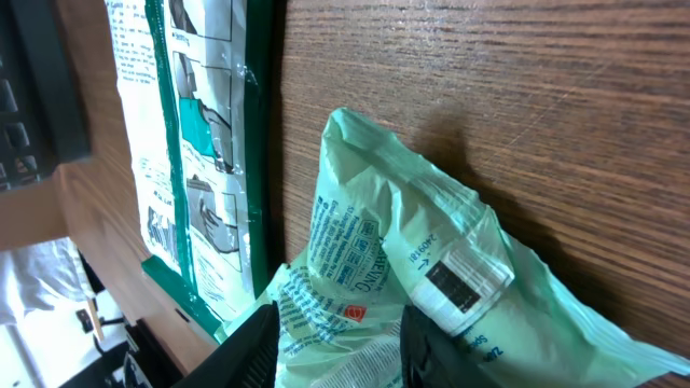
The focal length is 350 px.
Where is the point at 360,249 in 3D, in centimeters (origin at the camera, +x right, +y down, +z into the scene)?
(0.5, 1.4, 9.0)

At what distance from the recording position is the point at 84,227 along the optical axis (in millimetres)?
528

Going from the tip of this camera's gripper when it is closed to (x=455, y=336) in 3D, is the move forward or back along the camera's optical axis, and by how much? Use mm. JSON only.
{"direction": "back", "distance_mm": 20}

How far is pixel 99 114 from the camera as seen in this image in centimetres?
29.7

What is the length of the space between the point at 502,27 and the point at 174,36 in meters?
0.123

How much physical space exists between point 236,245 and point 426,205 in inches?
3.84

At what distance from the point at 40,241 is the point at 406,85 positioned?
82.7 centimetres

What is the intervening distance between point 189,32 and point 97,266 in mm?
570

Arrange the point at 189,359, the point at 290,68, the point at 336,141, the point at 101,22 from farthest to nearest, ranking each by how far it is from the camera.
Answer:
the point at 189,359 → the point at 101,22 → the point at 290,68 → the point at 336,141

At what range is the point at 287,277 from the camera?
4.38 inches

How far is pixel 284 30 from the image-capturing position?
11.8 centimetres

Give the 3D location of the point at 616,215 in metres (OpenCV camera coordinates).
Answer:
(0.054, 0.004, 0.068)

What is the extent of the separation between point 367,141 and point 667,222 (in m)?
0.061

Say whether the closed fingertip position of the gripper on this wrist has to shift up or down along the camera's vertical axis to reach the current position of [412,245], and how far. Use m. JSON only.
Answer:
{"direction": "up", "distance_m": 0.023}

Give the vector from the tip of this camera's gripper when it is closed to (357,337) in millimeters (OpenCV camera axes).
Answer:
(5, 6, 4)

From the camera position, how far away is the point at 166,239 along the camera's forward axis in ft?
0.719

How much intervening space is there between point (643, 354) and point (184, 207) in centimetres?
18.7

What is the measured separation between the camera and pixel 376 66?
0.097 m

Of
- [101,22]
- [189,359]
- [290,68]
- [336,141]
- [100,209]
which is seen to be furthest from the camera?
[100,209]

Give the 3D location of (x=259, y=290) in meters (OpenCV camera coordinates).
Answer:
(-0.038, 0.045, 0.160)

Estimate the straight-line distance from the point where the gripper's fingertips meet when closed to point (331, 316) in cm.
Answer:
0.5

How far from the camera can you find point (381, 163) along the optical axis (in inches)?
3.32

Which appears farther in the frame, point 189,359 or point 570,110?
point 189,359

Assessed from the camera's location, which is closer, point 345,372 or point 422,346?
point 422,346

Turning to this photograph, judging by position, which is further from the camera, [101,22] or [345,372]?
[101,22]

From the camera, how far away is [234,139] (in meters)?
0.129

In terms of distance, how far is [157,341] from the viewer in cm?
39.7
